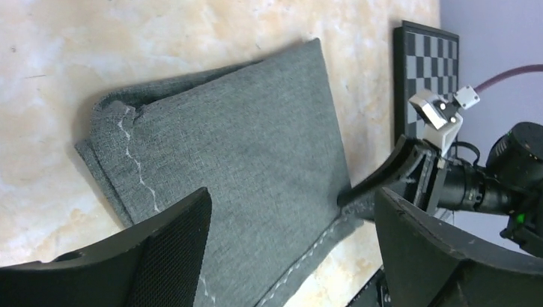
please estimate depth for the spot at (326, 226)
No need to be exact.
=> About 40 cm
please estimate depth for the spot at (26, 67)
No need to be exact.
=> About 19 cm
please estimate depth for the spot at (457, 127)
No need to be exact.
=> About 35 cm
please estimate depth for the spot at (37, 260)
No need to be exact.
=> About 20 cm
